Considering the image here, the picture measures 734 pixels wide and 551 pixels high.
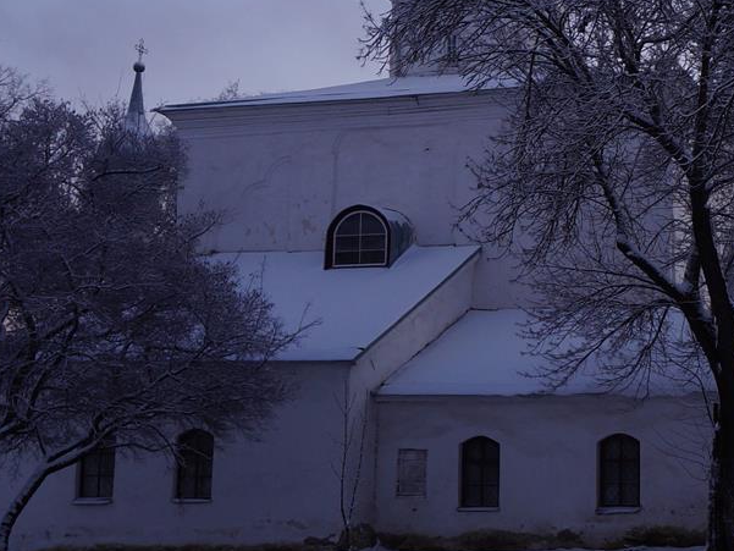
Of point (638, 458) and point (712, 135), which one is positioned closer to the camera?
point (712, 135)

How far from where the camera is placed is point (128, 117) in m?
25.6

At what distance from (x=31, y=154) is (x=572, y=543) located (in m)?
10.5

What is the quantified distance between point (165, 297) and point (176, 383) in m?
1.19

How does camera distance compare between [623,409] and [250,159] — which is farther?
[250,159]

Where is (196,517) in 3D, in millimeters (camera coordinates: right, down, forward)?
(-2757, 3989, 23777)

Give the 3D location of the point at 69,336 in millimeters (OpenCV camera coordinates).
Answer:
(-3832, 763, 18772)

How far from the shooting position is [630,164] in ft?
56.3

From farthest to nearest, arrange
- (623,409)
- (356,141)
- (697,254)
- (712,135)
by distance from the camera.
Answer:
(356,141) > (623,409) > (697,254) > (712,135)

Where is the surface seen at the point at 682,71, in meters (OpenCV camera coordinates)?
(3.72, -2.41, 15.60)

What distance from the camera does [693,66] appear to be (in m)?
16.0

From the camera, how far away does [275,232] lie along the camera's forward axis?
1122 inches

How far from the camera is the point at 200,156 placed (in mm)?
29477

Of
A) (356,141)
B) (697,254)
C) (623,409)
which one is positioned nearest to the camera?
(697,254)

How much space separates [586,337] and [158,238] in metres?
6.28

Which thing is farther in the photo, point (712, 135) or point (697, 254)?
point (697, 254)

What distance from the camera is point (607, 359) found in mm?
22530

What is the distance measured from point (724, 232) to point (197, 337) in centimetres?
775

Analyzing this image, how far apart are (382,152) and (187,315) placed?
8954 mm

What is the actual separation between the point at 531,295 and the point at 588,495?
490 centimetres

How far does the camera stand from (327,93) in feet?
95.9

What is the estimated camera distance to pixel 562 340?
2113 centimetres

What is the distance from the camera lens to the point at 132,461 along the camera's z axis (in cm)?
2417
